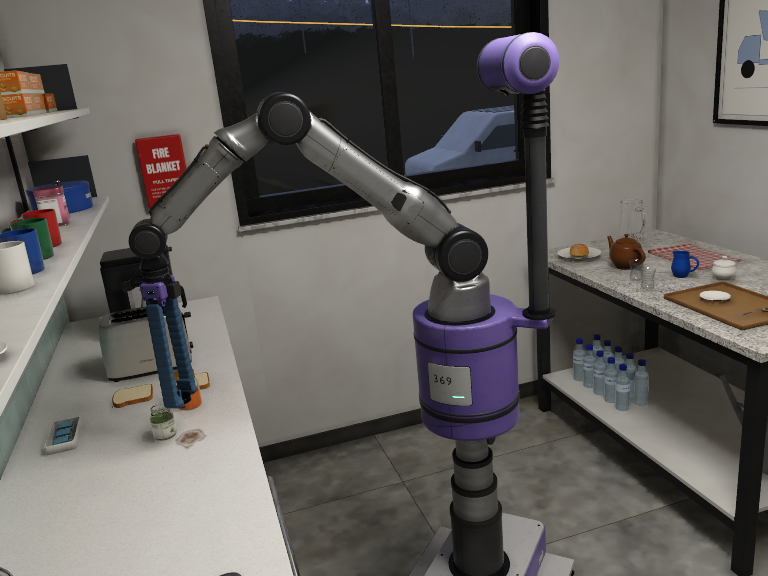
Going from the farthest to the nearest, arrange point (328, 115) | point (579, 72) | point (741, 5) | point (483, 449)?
point (328, 115) > point (579, 72) > point (741, 5) > point (483, 449)

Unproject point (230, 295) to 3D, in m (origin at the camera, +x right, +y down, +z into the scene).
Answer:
(-0.697, 0.034, 3.022)

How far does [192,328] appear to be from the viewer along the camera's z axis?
2.553 meters

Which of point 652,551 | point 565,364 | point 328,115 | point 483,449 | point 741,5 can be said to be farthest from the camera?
point 328,115

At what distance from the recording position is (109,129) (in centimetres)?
268.8

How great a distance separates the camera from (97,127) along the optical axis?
8.770 ft

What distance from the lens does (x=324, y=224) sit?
306.7cm

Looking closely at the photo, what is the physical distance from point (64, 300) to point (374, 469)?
5.141 feet

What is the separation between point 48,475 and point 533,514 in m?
1.861

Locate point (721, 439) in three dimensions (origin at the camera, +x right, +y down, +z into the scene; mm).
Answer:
(1381, 620, 2721)

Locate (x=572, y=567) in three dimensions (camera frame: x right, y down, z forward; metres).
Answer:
(0.638, 0.946, 2.251)

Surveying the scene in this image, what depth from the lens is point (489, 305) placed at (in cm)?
181.2

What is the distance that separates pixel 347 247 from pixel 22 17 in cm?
157.7

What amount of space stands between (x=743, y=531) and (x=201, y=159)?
2.103 metres

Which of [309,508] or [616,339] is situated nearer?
[309,508]

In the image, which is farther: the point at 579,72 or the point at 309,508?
the point at 579,72

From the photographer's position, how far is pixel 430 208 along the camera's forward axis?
169.6cm

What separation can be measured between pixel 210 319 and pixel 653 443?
1.873 m

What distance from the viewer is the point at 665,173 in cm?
349.4

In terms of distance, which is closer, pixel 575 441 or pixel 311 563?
pixel 311 563

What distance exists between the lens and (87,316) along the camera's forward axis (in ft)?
9.373

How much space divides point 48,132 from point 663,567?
111.83 inches

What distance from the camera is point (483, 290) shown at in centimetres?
177.4
